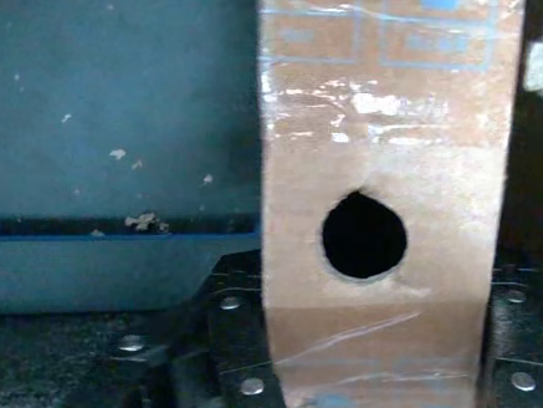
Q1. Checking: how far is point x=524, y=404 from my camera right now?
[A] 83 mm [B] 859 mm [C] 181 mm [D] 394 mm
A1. A

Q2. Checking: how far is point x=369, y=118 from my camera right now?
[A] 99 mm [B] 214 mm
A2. A

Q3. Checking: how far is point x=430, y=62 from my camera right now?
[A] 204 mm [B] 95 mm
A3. B

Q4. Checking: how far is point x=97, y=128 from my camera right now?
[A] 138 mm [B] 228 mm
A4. B

